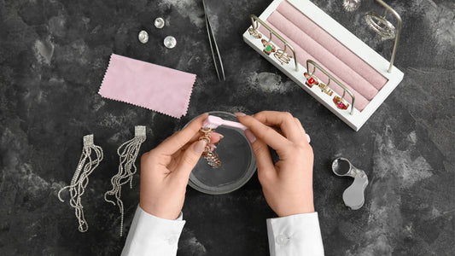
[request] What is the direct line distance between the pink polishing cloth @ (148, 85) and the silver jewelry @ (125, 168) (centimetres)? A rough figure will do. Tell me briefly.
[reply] Just about 11 cm.
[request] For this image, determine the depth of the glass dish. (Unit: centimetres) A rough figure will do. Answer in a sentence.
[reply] That's 82 cm.
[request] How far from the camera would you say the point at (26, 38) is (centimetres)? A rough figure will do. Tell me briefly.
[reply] Approximately 87 cm.
